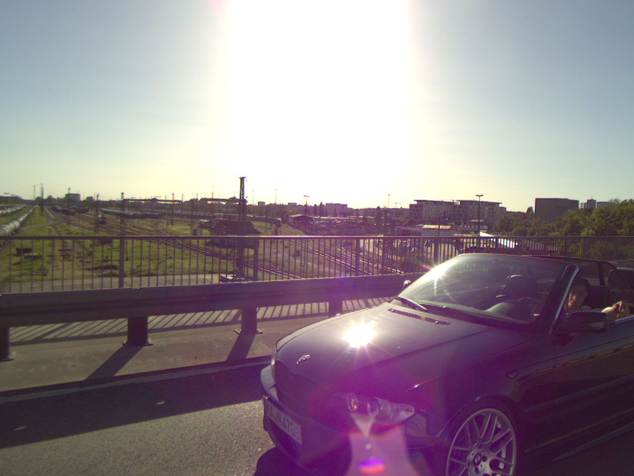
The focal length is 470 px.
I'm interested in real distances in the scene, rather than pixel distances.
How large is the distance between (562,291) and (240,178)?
63.6 m

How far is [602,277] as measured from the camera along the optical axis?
4637 mm

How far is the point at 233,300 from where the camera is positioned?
5766mm

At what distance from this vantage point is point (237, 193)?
66.2 metres

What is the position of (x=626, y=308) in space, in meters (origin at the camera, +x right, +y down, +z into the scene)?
(2.63, 0.57, 3.84)

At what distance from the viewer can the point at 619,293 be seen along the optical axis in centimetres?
337

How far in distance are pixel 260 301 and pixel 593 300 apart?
3745 millimetres

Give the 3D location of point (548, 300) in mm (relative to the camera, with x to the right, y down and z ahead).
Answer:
(2444, 638, 4832)

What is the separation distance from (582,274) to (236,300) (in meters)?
3.93

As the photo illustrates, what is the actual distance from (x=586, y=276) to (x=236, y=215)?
63.4 m

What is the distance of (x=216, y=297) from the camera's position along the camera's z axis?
5.72 m

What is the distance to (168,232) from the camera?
27.5 ft

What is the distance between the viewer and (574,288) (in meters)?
4.66

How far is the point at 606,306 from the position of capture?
3292 millimetres

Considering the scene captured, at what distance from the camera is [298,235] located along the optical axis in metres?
9.45

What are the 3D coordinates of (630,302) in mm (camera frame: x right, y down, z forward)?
(2732, 537, 3930)

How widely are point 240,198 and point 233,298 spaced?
203 ft
